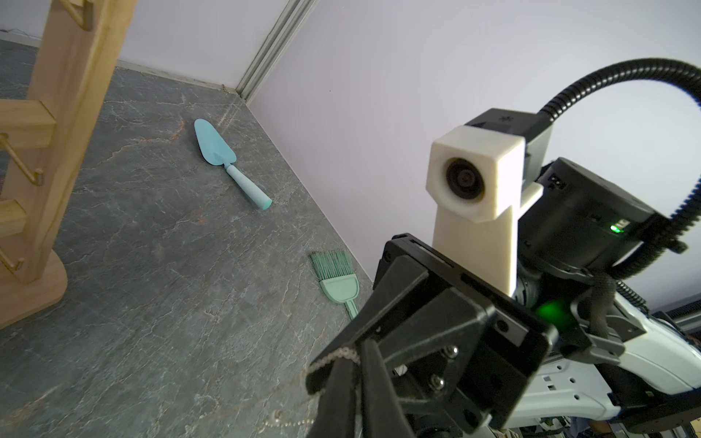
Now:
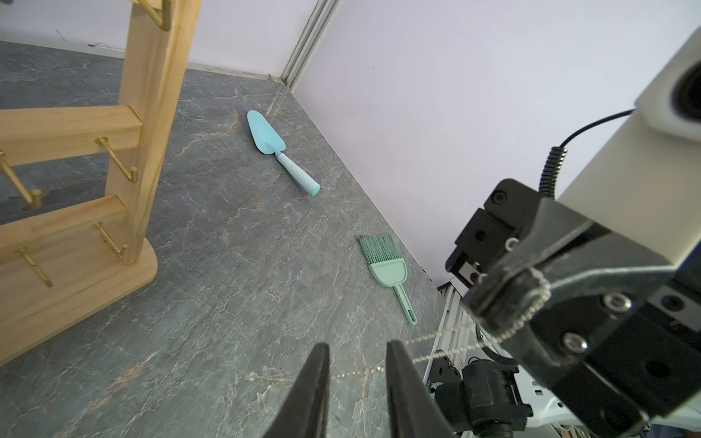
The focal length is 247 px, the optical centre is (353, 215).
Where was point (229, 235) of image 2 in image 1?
[163, 250]
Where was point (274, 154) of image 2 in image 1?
[223, 166]
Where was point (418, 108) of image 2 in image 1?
[371, 131]
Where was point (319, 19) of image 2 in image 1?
[277, 38]
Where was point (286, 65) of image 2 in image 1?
[242, 78]
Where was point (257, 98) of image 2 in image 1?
[207, 107]
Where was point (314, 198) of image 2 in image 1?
[264, 212]
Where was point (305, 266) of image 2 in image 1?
[251, 283]
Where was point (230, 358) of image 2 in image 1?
[155, 388]
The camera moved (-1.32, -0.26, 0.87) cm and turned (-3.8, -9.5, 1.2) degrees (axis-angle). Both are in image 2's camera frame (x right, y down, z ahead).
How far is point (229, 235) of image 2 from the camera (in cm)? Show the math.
Match in image 1: (163, 250)
Lens distortion: small
Without the rotation = (163, 250) rotated by (3.8, 9.5, -1.2) degrees = (223, 234)
Disparity in x = 223 - 229 = -6 px, too small to triangulate
Estimated depth: about 35.3 cm
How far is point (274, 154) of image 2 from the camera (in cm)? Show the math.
Match in image 1: (223, 166)
Lens distortion: small
Without the rotation = (223, 166) rotated by (3.8, 9.5, -1.2) degrees = (269, 155)
Disparity in x = 269 - 274 = -5 px, too small to triangulate
Estimated depth: about 50.3 cm
